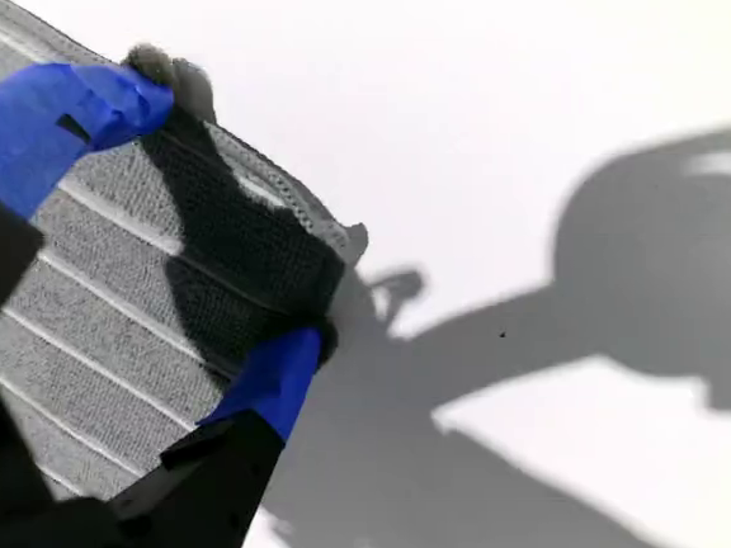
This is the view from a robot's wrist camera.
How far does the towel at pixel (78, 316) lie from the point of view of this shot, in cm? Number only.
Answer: 18.0
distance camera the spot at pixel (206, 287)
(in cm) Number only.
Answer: 15.8
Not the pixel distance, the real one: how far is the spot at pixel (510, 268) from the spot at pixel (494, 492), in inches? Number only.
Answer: 2.6
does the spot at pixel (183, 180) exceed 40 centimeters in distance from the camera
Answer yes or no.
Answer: No
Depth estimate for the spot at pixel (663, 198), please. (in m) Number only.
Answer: 0.125
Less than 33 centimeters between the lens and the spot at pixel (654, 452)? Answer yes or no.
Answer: Yes
